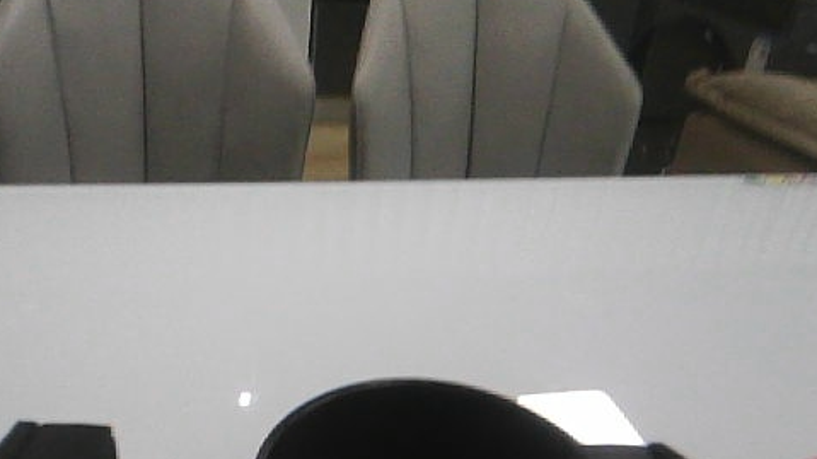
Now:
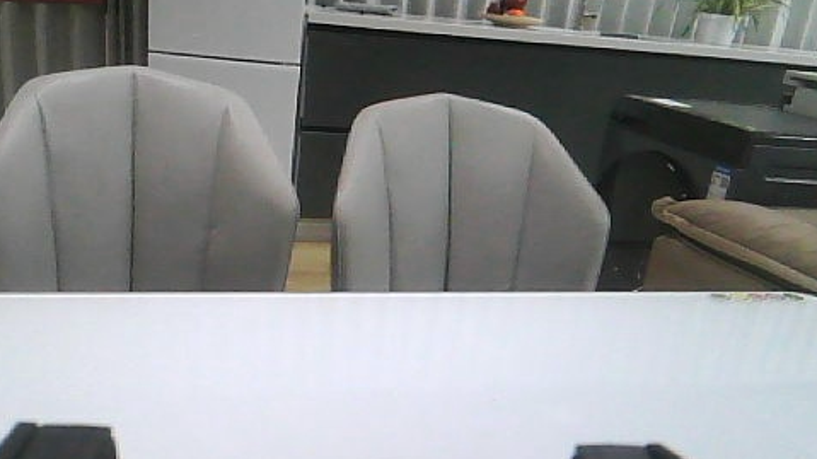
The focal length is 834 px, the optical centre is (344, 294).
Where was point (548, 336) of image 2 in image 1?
[573, 227]
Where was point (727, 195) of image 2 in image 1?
[766, 67]
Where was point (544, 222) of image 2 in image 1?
[573, 100]
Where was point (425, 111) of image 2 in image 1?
out of view
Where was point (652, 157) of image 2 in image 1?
[690, 25]
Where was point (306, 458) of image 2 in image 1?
[323, 357]
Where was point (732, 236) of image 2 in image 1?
[770, 111]
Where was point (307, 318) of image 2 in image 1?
[325, 209]
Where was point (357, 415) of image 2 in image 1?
[375, 313]
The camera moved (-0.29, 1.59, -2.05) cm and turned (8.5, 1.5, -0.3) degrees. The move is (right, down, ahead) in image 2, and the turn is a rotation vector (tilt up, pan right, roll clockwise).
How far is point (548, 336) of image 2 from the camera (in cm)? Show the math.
Match in image 1: (573, 227)
Lens distortion: small
Corrected for the turn = (573, 227) rotated by (-8.5, -1.5, 0.3) degrees = (549, 352)
Shift in y = 352 - 336 = 16 px
Pixels from centre = 352 - 294 = 58 px
Depth = (focal length · move down - pixels from centre · move ahead) / shift = (834 · 1.59 - 58 · (-2.05)) / 16 = (1326.06 - (-118.9)) / 16 = 1444.96 / 16 = 90.3 cm
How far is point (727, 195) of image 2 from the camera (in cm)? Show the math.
Match in image 1: (766, 67)
Lens distortion: small
Corrected for the turn = (766, 67) rotated by (-8.5, -1.5, 0.3) degrees = (728, 200)
Shift in y = 200 - 195 = 5 px, too small to triangulate
Estimated depth ≈ 198.7 cm
